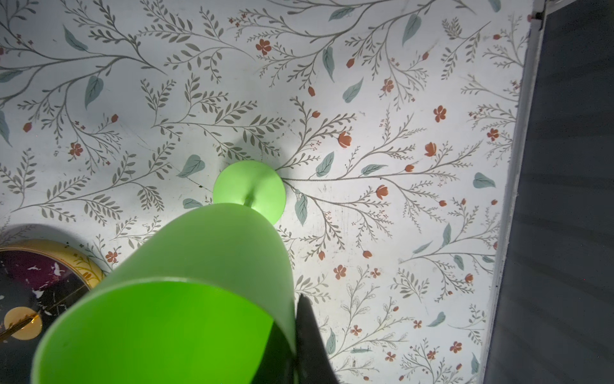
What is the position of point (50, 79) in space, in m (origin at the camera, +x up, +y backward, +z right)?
(0.101, -0.214, -0.247)

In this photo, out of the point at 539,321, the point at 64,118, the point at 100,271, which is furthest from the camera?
the point at 539,321

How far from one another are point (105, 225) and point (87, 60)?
159mm

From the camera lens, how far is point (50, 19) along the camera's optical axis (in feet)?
0.680

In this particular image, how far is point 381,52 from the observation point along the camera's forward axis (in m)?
0.237

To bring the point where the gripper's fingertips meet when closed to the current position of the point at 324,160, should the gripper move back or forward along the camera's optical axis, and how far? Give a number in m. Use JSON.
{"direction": "forward", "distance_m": 0.152}

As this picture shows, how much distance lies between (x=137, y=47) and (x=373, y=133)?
0.261 m

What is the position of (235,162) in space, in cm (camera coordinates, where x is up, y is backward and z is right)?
(2.7, -24.0, -6.9)

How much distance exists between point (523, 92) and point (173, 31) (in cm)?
41.8

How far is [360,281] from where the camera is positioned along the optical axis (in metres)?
0.270

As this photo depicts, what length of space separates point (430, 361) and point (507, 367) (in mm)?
158

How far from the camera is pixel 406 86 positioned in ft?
0.801

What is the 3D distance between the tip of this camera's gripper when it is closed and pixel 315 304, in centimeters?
19.5

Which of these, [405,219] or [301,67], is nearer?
[301,67]

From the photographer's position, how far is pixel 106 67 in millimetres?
217

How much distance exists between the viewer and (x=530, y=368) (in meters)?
0.305

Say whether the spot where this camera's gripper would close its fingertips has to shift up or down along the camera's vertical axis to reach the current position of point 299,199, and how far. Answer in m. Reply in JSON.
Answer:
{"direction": "up", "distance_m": 0.039}

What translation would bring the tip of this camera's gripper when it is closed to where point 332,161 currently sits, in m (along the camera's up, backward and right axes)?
(0.080, -0.153, 0.040)

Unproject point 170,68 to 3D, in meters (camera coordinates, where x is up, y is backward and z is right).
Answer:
(0.116, -0.222, -0.130)

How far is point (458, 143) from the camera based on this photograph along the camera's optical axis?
25.7cm

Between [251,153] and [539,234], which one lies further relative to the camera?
[539,234]

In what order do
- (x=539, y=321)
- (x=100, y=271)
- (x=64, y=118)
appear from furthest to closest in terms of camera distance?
1. (x=539, y=321)
2. (x=100, y=271)
3. (x=64, y=118)

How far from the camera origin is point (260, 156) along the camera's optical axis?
241 millimetres

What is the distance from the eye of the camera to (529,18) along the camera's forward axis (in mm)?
246

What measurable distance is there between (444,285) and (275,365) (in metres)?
0.304

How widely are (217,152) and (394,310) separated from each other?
0.286 metres
